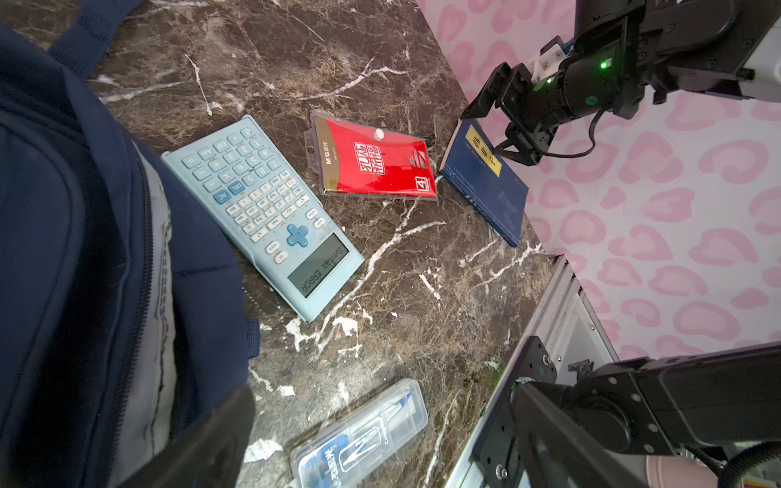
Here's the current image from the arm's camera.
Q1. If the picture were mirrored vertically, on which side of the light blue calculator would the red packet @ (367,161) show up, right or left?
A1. right

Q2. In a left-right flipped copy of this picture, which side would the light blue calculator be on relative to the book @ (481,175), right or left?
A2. right

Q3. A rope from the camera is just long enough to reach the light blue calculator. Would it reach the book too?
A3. no

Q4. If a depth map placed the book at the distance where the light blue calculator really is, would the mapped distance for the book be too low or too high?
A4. too low

